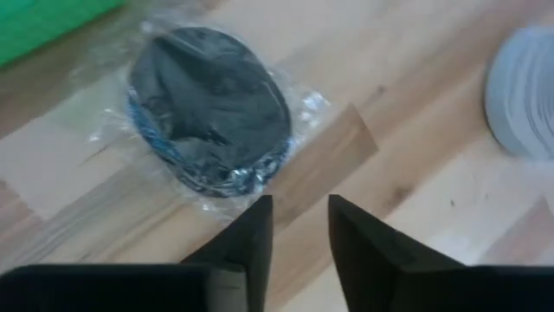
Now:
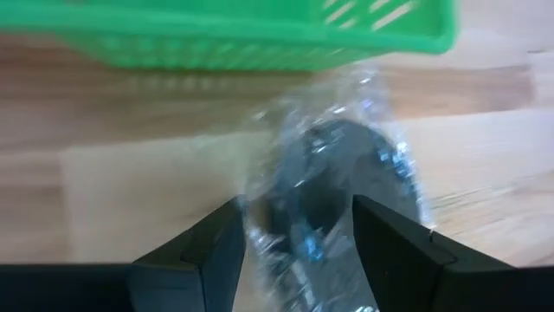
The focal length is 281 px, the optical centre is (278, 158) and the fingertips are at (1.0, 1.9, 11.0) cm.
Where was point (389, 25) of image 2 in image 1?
out of view
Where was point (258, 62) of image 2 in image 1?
[59, 25]
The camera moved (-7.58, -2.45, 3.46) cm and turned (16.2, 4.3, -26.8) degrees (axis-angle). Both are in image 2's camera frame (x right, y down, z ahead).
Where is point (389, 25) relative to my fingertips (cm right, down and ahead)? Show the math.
Match in image 1: out of view, so can't triangulate
Depth ≈ 9.2 cm
Right of the camera = (x - centre x) × depth / focal length = (389 - 278) × 9.2 / 281 = 3.6 cm
Down from the camera = (y - centre y) × depth / focal length = (25 - 158) × 9.2 / 281 = -4.4 cm
Offset = (right, down, depth) - fingertips = (3.6, -4.4, 9.2) - (1.0, 1.9, 11.0) = (2.6, -6.3, -1.8) cm
Is that point where the fingertips would close? no
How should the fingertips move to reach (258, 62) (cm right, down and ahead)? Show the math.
Match in image 1: (59, 25)
Lens distortion: small
With the camera's turn undone = (59, 25) rotated by (-16.2, -4.3, 26.8) degrees = (117, 27)
Shift in x = 117 - 258 = -141 px
Pixels from centre = 117 - 278 = -161 px
Depth = (focal length × move right - pixels from centre × move ahead) / shift = (281 × (-7.58) - (-161) × 3.46) / (-141) = (-2129.98 - (-557.06)) / (-141) = -1572.92 / (-141) = 11.2 cm
Right of the camera = (x - centre x) × depth / focal length = (258 - 278) × 11.2 / 281 = -0.8 cm
Down from the camera = (y - centre y) × depth / focal length = (62 - 158) × 11.2 / 281 = -3.8 cm
Offset = (right, down, depth) - fingertips = (-0.8, -3.8, 11.2) - (1.0, 1.9, 11.0) = (-1.8, -5.7, 0.2) cm
Is that point where the fingertips would close? no
